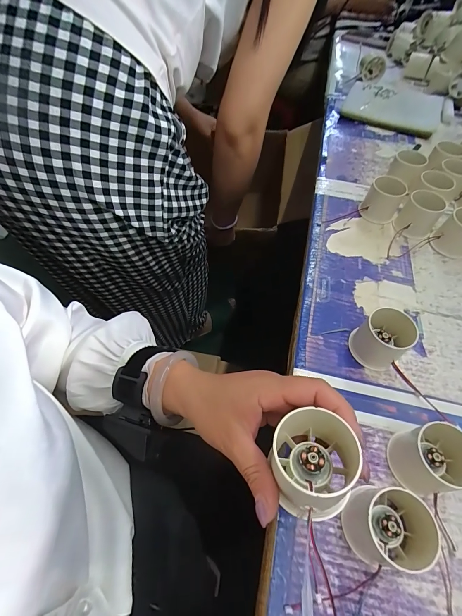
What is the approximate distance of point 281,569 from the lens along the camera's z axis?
0.792 ft

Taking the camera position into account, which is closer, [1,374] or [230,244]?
[1,374]

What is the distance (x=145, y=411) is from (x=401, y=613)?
0.845 ft

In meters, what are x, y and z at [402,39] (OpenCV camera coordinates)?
(0.498, -0.780, 0.882)

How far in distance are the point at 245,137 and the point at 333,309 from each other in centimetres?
31.9

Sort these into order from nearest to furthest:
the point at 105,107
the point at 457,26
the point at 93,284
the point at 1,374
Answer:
the point at 1,374, the point at 105,107, the point at 93,284, the point at 457,26

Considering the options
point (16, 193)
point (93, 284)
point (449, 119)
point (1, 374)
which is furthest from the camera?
point (449, 119)

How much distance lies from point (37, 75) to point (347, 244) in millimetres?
413

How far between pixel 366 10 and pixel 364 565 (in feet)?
5.42

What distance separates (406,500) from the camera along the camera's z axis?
10.06 inches

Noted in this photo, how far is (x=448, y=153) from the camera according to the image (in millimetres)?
521

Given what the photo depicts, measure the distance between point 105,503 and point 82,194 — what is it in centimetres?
31.7

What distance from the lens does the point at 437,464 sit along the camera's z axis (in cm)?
26.4

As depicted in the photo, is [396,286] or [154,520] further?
[396,286]

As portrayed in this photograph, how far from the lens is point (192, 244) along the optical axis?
0.54m

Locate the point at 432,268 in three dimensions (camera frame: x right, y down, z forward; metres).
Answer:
(0.288, -0.056, 0.433)

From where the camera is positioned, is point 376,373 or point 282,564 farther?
point 376,373

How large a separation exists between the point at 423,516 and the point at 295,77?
157.0cm

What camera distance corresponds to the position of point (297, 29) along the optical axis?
42.9 centimetres

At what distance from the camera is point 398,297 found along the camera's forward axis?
40.1 centimetres

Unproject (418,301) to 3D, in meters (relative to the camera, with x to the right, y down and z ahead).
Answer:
(0.247, -0.009, 0.400)

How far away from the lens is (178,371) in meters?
0.28

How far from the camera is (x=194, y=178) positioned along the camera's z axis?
0.43 meters
